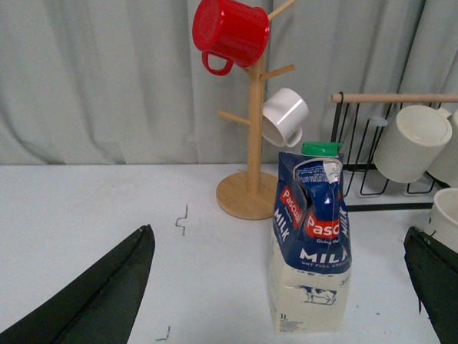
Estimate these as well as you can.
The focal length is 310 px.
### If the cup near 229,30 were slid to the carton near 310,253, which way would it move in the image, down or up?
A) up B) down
B)

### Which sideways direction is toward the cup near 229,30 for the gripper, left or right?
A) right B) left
B)

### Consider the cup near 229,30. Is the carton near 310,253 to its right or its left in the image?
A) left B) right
B)

